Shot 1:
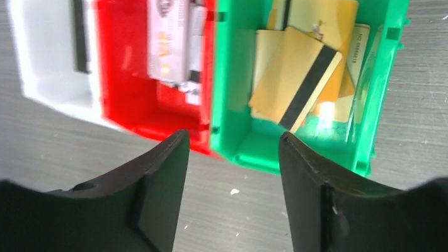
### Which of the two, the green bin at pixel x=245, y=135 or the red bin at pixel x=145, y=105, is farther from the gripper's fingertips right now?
red bin

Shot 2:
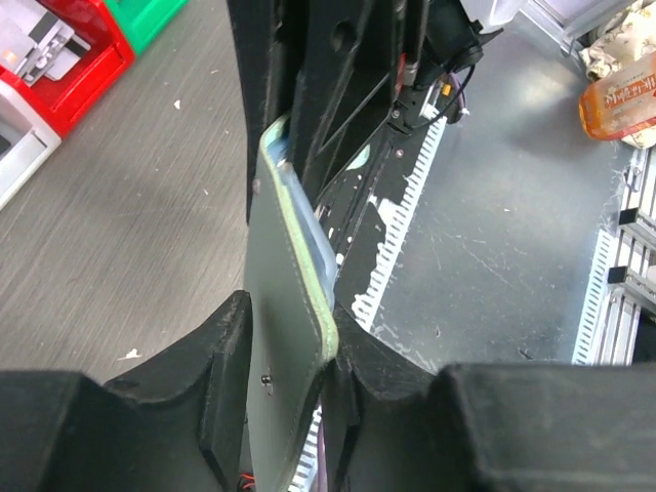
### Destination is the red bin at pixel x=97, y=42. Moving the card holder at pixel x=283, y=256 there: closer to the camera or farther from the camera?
farther

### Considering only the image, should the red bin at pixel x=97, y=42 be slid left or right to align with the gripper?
right

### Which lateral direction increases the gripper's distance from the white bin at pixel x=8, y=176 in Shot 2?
right

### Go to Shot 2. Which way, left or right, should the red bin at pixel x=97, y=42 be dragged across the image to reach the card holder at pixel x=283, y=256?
right

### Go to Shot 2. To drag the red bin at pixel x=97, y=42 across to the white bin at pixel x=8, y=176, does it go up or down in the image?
down

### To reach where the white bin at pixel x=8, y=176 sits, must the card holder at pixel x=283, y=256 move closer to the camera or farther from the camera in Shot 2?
farther

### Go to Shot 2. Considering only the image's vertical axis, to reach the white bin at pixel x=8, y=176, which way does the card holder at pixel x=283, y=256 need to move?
up

